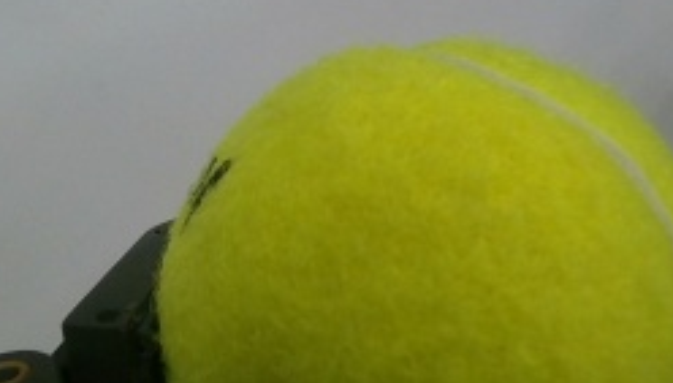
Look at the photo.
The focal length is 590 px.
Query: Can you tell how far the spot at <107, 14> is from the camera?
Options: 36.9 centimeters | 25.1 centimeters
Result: 25.1 centimeters
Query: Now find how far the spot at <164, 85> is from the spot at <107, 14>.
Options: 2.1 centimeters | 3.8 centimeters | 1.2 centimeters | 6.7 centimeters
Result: 3.8 centimeters
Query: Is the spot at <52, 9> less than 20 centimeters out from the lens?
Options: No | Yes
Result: No
